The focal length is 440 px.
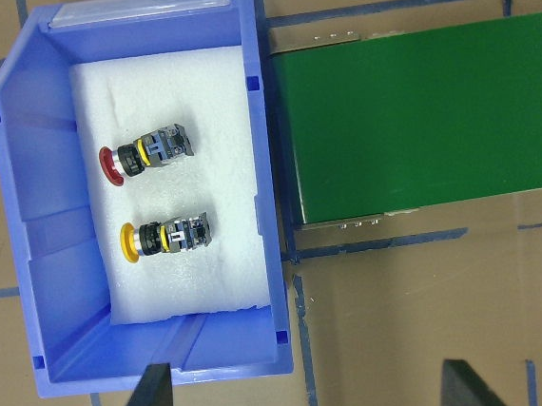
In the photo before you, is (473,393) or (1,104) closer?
(473,393)

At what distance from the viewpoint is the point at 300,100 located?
381 mm

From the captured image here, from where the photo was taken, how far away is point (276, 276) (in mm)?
331

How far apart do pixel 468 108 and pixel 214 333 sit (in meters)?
0.30

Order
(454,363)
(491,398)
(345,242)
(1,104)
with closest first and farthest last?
(491,398) < (454,363) < (1,104) < (345,242)

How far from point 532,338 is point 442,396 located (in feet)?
1.34

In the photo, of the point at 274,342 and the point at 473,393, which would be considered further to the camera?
the point at 274,342

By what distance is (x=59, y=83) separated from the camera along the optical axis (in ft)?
1.34

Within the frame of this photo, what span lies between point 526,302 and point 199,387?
0.37m

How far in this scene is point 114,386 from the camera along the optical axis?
0.34m

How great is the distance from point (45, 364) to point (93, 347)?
62mm

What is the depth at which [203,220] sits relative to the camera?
41.5cm

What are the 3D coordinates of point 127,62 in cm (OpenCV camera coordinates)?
(-13.7, -13.4, 42.3)

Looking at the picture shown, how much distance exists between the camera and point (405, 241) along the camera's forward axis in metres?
0.47

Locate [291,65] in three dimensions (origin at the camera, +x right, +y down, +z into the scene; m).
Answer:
(0.017, -0.117, 0.378)

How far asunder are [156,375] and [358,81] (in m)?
0.31

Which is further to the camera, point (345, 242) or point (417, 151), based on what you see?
point (345, 242)

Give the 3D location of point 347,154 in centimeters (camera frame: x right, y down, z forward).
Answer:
(6.6, -4.2, 38.4)

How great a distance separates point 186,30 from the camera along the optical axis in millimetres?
400

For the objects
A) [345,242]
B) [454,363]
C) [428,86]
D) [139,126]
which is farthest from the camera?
[345,242]

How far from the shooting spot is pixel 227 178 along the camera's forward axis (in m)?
0.43

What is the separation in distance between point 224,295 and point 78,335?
137 mm

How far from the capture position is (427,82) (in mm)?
379
